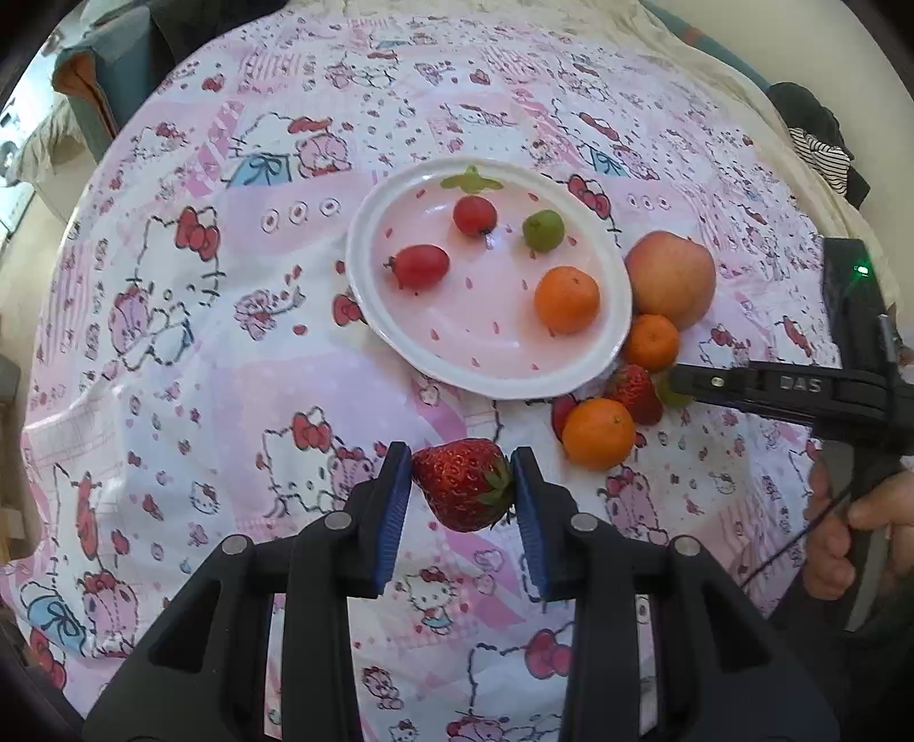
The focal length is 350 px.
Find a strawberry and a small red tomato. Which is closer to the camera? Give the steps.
Strawberry: pixel (464, 478), depth ≈ 10.9 cm
Small red tomato: pixel (474, 212), depth ≈ 23.1 cm
Compare the depths: 10.9 < 23.1
Answer: strawberry
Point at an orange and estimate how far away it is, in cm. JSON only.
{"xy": [566, 299], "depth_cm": 20.9}
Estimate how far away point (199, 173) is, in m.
0.19
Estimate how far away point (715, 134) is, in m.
0.45
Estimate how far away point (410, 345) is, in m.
0.19
